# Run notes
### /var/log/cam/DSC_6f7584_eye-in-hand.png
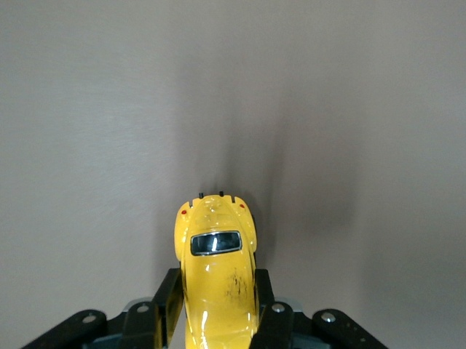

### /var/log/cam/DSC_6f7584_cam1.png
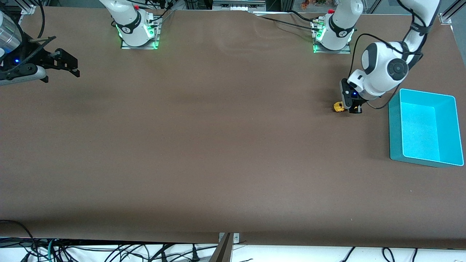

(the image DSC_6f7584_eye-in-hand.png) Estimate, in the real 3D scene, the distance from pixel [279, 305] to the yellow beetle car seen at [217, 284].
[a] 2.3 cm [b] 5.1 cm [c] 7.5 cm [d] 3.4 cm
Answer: [d]
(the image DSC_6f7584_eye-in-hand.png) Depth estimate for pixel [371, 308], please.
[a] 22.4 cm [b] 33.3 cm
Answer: [a]
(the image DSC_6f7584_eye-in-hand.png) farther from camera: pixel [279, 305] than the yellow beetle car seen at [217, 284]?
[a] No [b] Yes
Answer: [a]
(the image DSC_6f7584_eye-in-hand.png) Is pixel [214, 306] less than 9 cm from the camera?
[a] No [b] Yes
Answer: [a]
